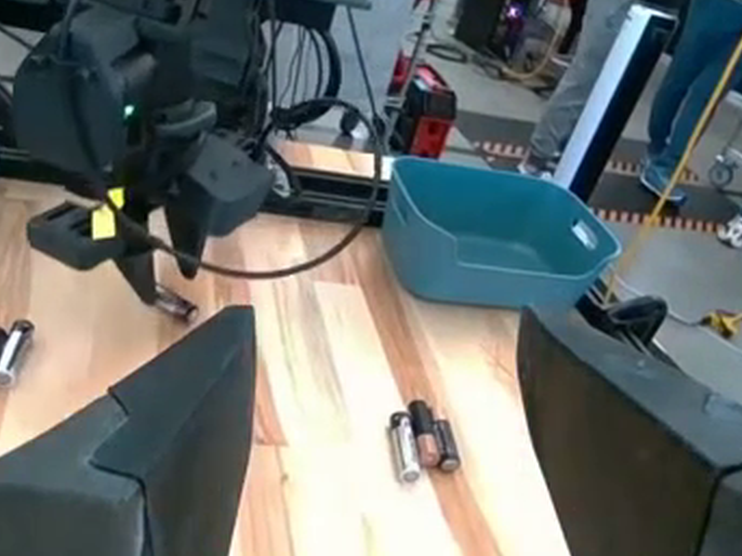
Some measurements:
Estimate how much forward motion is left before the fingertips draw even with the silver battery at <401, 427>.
11.5 inches from the fingertips.
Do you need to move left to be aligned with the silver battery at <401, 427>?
nope
